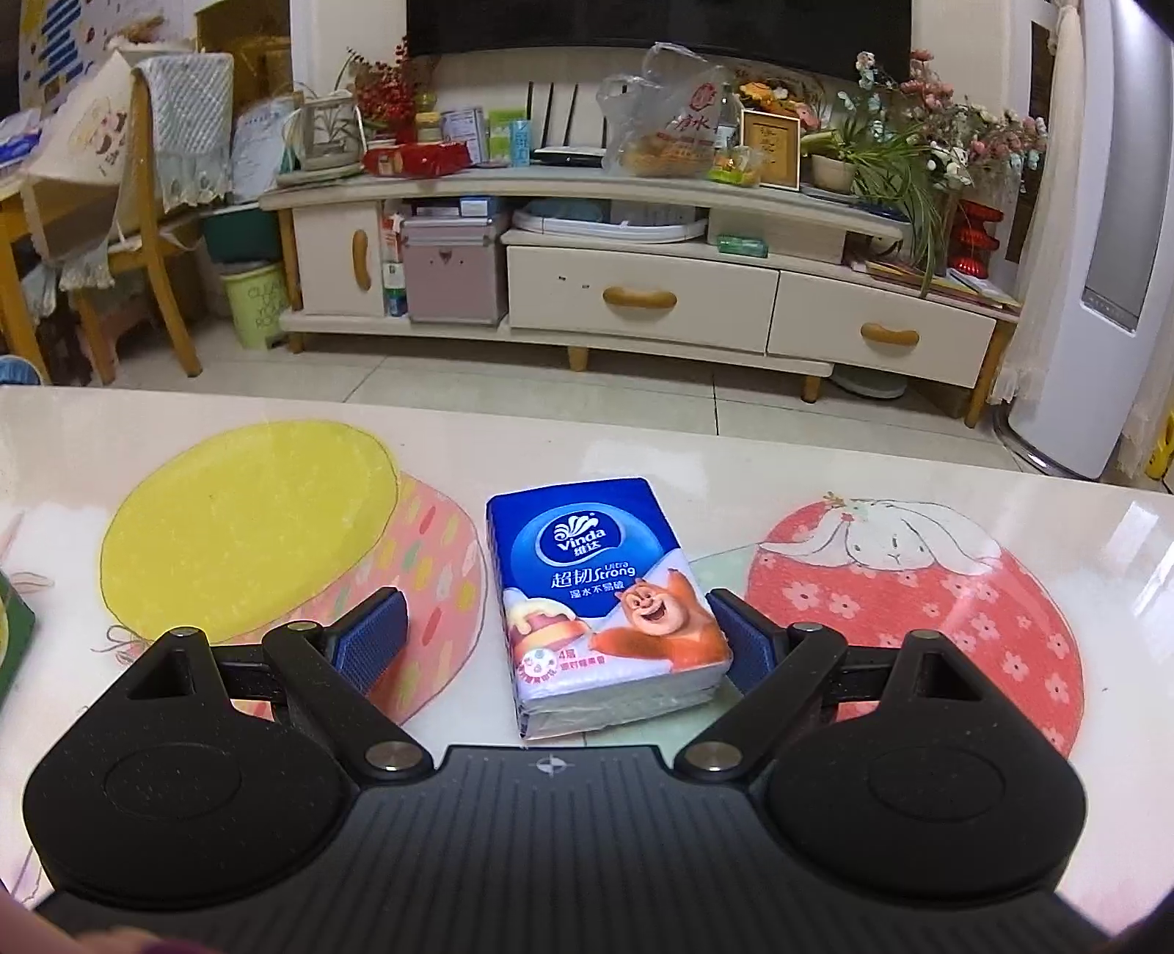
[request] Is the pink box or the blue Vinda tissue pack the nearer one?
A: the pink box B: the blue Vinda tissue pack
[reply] B
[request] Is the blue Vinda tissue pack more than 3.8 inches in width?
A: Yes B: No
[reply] B
